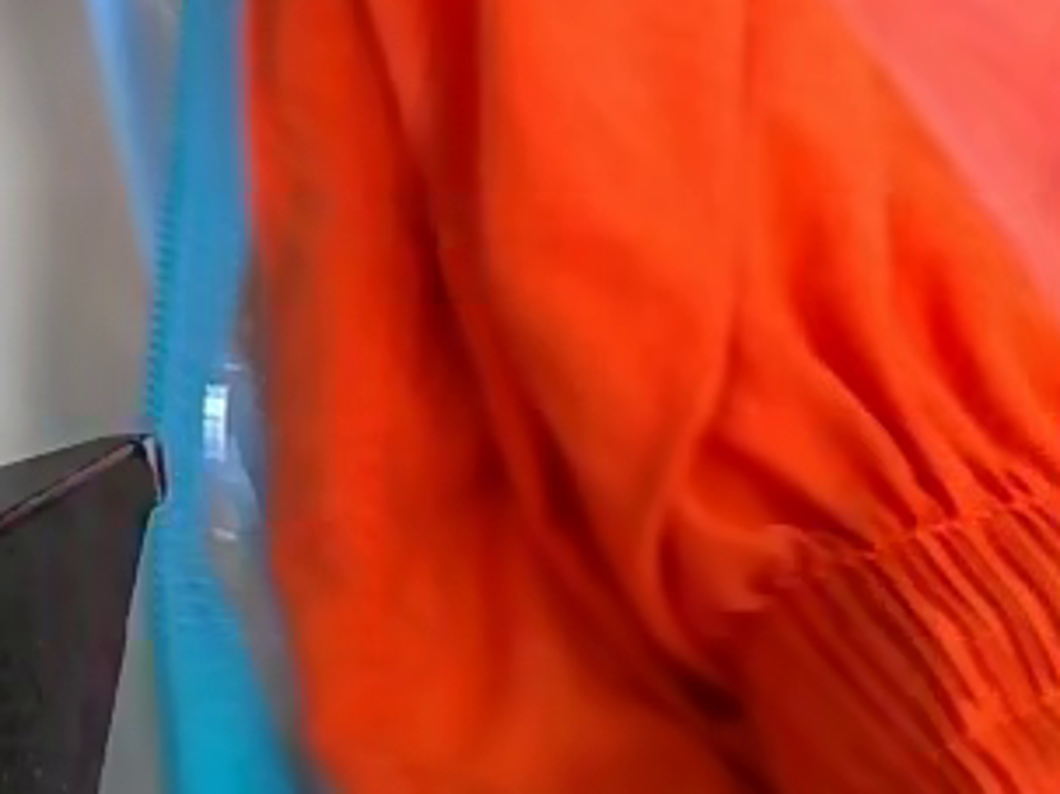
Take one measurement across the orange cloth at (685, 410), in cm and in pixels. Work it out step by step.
Physical size ≈ 7.8 cm
Edge pixels: (275, 551), (1040, 289)
Size in the image = √((1040 − 275)² + (551 − 289)²) = 809 px
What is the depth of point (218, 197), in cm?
13.2
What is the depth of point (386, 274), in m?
0.13
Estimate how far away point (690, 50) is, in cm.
13.7
